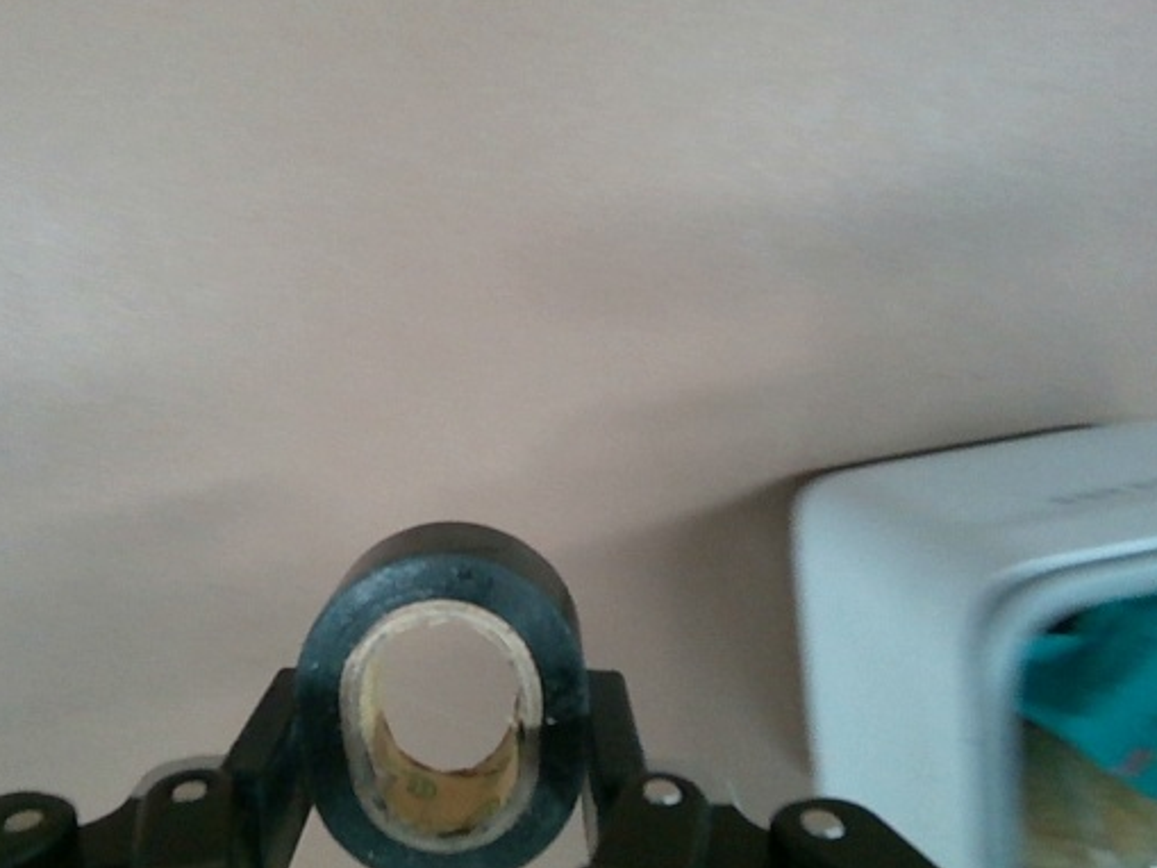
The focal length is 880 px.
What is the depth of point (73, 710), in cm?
30.9
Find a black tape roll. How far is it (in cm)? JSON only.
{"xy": [433, 828], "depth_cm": 14.2}
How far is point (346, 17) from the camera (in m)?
0.273
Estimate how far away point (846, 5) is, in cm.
28.3
